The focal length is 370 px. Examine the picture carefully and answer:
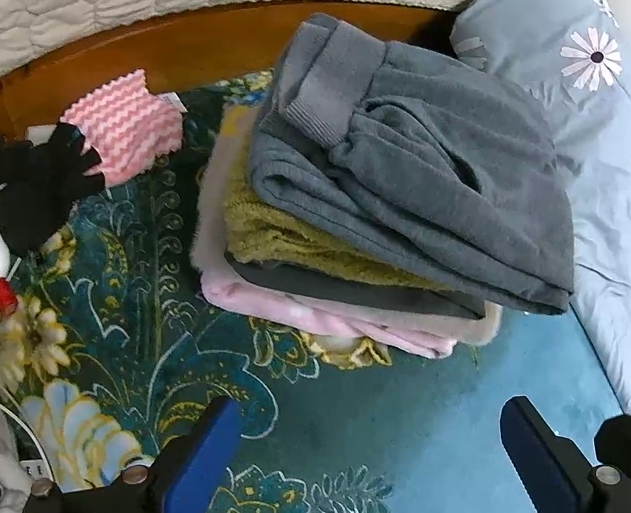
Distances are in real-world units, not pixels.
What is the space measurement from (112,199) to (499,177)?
0.366 m

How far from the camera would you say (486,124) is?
0.777ft

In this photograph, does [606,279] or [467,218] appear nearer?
[467,218]

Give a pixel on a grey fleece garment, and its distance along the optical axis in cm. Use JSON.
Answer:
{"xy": [430, 173], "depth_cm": 19.3}

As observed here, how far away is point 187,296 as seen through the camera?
0.341 metres

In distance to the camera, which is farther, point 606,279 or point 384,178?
point 606,279

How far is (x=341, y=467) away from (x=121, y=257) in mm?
305

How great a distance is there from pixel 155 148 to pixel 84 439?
0.307 meters

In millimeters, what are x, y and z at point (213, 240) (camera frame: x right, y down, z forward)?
(-84, -14, 291)

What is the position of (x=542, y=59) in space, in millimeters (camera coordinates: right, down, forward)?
(395, -382, 503)

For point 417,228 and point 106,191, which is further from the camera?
point 106,191

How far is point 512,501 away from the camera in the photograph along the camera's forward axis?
1.186ft

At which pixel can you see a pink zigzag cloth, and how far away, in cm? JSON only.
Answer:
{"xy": [125, 129], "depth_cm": 36.1}

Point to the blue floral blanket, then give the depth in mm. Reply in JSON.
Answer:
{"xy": [370, 487], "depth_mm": 322}

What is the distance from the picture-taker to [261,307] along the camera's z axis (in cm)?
34.5

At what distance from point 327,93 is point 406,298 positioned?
18.3 centimetres

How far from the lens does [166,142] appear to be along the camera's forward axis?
38.3cm

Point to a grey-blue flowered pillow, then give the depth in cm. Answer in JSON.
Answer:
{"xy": [625, 191], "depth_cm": 51.1}

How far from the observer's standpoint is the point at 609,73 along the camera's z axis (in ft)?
1.511

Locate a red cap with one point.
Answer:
[3,295]

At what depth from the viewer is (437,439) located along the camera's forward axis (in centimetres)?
36.9

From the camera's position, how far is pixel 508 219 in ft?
0.690
